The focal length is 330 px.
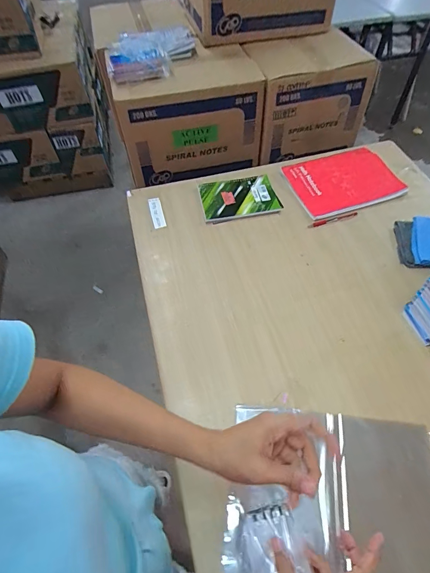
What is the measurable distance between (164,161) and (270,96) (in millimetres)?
378

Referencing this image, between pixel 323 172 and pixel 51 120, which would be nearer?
pixel 323 172

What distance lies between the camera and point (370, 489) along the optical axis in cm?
49.3

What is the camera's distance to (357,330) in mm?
669

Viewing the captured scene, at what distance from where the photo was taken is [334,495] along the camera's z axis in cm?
43.8

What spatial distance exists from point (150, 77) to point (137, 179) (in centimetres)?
30.5

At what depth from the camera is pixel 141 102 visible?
3.070 feet

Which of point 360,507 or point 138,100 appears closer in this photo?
point 360,507

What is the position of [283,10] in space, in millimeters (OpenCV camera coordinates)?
(218, -874, 1114)

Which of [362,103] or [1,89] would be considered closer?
[362,103]

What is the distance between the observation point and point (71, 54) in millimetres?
2286

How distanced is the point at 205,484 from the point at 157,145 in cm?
94.8

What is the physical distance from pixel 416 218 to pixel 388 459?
610 mm

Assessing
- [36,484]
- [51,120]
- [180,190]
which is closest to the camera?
[36,484]

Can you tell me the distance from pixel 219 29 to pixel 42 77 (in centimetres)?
130.8

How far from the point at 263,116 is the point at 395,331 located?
0.766m

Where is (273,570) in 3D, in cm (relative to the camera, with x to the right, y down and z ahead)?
(6.5, 31.7, 34.4)

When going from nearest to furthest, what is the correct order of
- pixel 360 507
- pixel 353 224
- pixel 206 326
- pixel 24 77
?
pixel 360 507
pixel 206 326
pixel 353 224
pixel 24 77

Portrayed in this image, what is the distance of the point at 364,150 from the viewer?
1.057m

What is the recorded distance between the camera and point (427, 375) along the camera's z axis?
0.617 meters

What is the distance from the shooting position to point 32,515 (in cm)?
19.4

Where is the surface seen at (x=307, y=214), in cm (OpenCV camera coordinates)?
(24.8, -18.9, 88.9)

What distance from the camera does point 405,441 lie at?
1.635 feet
